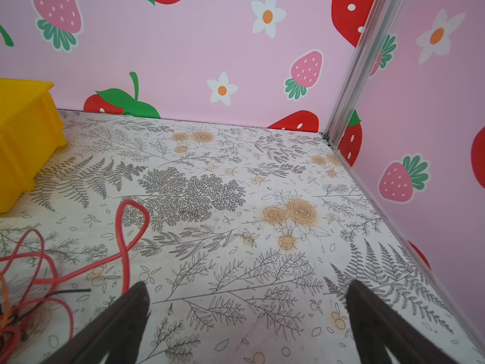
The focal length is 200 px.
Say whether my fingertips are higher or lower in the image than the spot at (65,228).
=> lower
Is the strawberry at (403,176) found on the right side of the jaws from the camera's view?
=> yes
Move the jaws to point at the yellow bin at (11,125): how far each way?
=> left by 23.7 cm, up by 3.8 cm
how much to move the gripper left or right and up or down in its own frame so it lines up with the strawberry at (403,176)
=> right by 25.7 cm, down by 6.1 cm
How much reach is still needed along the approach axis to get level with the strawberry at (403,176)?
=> 23.2 cm
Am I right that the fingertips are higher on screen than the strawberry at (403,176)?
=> no
